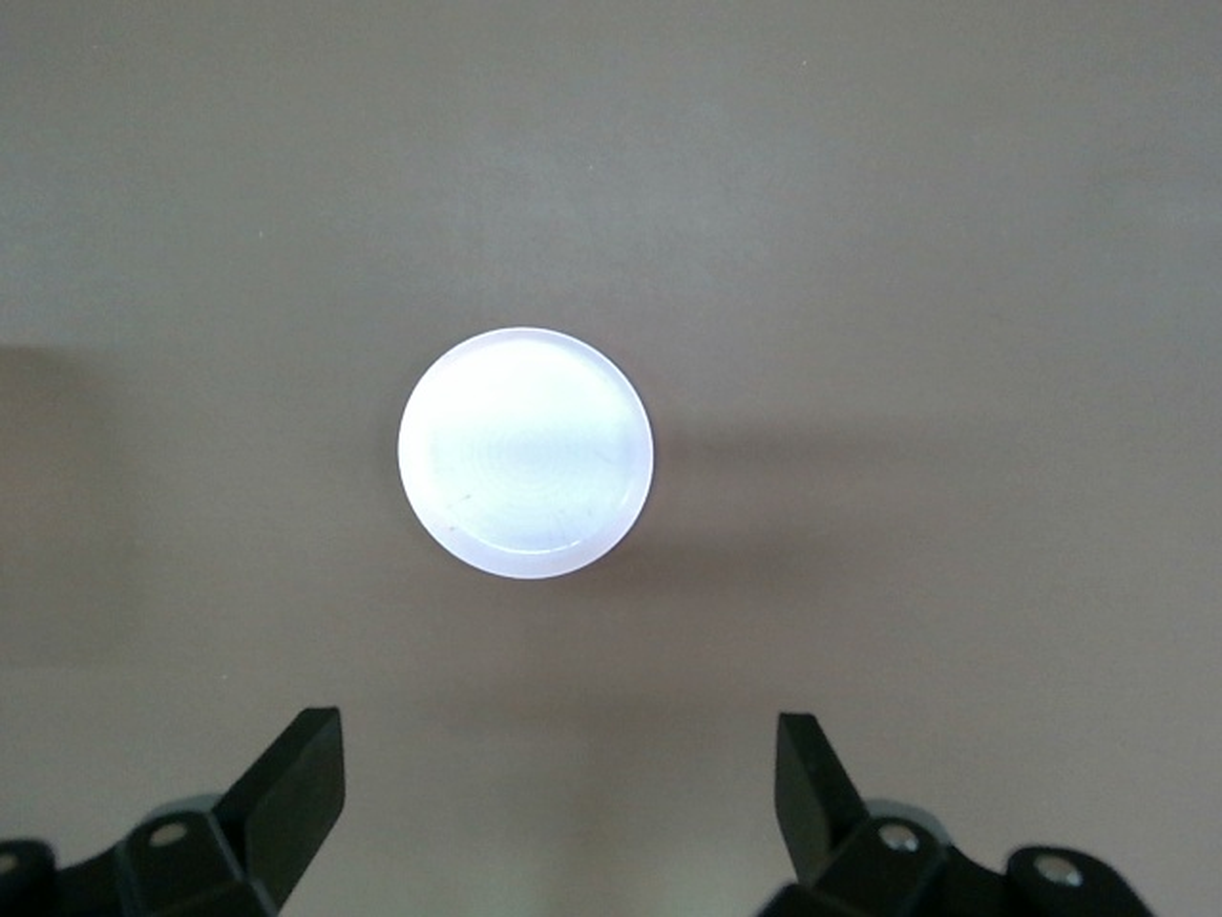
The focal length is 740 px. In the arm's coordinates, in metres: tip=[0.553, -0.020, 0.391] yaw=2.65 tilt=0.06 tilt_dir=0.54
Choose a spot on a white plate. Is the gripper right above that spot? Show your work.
White plate: at (524, 434)
Going straight down, the gripper lands at: (612, 453)
Gap right in the picture ≈ -0.065 m
Gap up in the picture ≈ 0.015 m
Picture right, in the arm's axes = (cos(yaw), sin(yaw)) = (cos(2.65), sin(2.65)) = (-0.882, 0.472)
Picture up, in the arm's axes = (-sin(yaw), cos(yaw)) = (-0.472, -0.882)
Move = gap right × picture right + gap up × picture up = -0.065 × (-0.882, 0.472) + 0.015 × (-0.472, -0.882) = (0.050, -0.044) m
Goal = tip + move = (0.553, -0.020) + (0.050, -0.044) = (0.603, -0.064) m
Length of the move = √(0.050² + (-0.044)²) = 0.067 m
Lined up (within 0.02 m)? 0.067 ≥ 0.02, so no
